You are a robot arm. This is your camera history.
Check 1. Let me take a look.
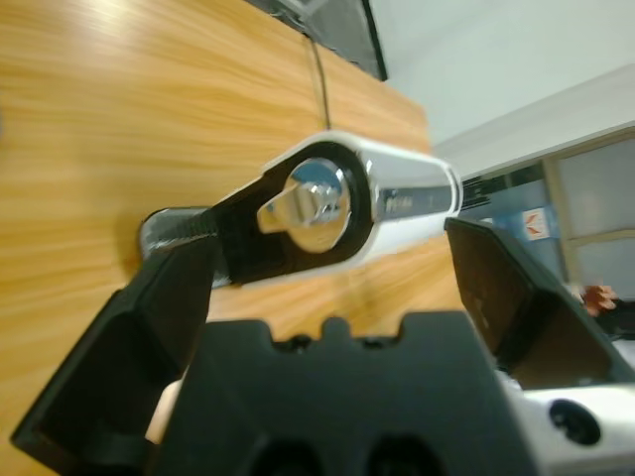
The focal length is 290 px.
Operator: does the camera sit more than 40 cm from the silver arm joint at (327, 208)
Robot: no
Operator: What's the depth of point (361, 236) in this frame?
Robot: about 20.3 cm
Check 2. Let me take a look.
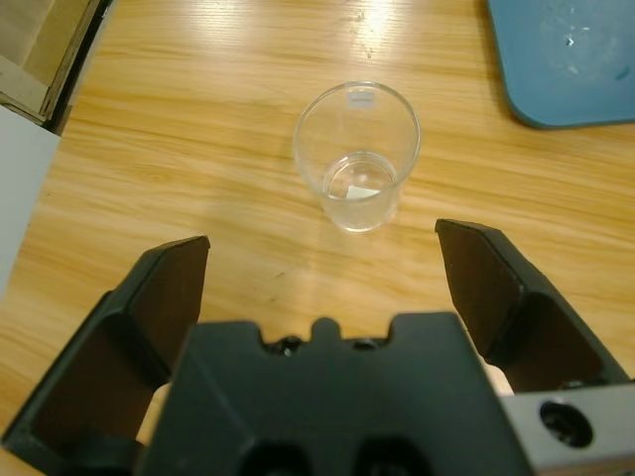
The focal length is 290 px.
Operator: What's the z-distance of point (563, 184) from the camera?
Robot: about 22.0 cm
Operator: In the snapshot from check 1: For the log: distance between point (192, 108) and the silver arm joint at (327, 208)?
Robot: about 25.7 cm
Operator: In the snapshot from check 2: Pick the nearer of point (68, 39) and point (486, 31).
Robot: point (486, 31)
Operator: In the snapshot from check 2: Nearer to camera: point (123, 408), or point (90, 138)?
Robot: point (123, 408)
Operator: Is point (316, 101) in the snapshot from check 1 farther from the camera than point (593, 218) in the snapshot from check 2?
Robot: yes
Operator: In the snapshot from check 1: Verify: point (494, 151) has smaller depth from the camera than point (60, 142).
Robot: no
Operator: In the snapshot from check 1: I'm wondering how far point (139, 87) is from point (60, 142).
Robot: about 10.2 cm
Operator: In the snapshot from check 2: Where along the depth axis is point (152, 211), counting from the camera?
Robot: about 28.3 cm
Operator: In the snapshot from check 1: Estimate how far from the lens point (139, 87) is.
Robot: about 30.0 cm
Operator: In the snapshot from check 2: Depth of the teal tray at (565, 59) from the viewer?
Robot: about 23.1 cm
